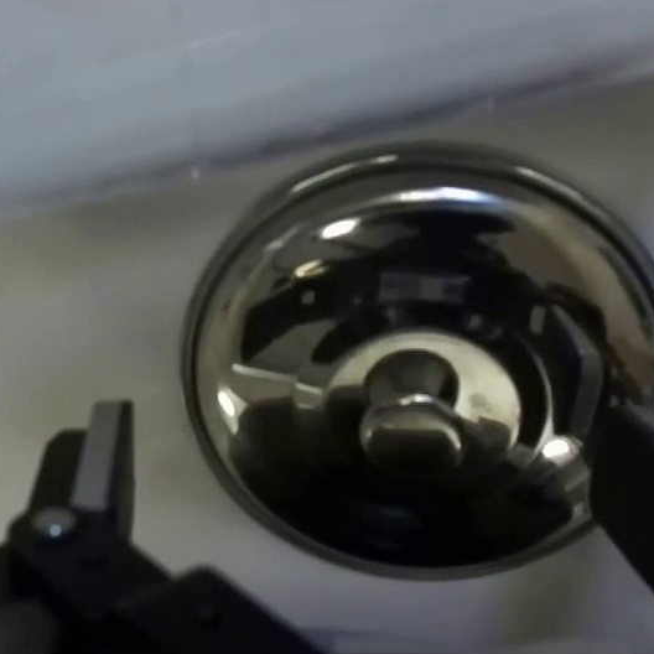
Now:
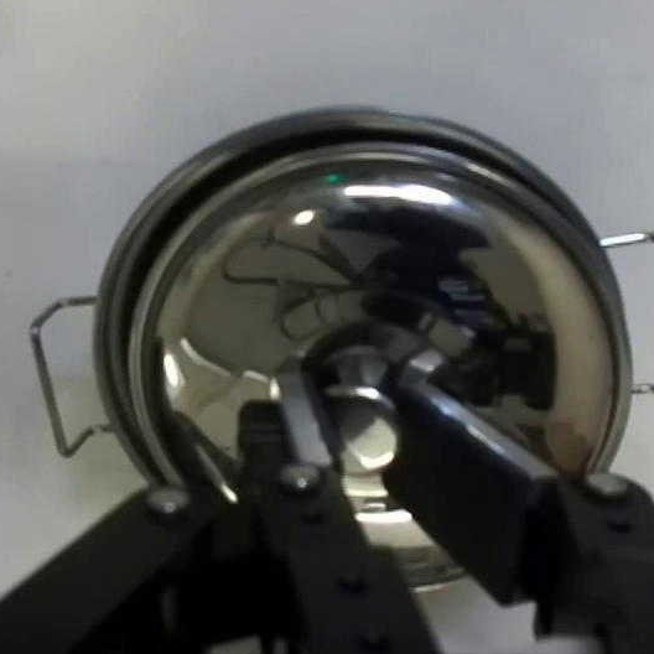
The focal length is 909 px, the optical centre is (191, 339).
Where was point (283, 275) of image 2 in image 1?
moved
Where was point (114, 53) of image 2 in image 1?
out of view
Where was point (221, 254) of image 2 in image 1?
moved
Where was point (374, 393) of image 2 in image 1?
moved
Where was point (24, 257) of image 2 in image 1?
out of view
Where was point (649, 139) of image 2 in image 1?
out of view
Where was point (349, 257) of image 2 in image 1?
moved
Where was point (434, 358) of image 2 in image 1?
moved
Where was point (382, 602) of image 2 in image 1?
on the gripper
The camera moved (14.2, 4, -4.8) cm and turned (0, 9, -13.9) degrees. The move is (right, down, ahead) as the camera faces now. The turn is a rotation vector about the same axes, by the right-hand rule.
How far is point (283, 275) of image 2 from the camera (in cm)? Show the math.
Same point in image 1: it moved, so can't triangulate
Depth by eye ~ 16.9 cm
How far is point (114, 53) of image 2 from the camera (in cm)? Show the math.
Same point in image 1: out of view, so can't triangulate
Depth by eye ~ 19.8 cm
